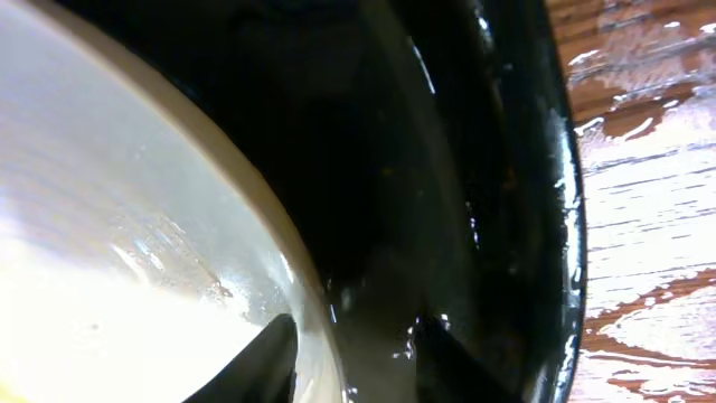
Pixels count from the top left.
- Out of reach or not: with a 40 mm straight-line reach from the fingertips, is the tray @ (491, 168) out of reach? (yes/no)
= Yes
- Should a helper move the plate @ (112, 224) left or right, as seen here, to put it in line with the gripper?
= right
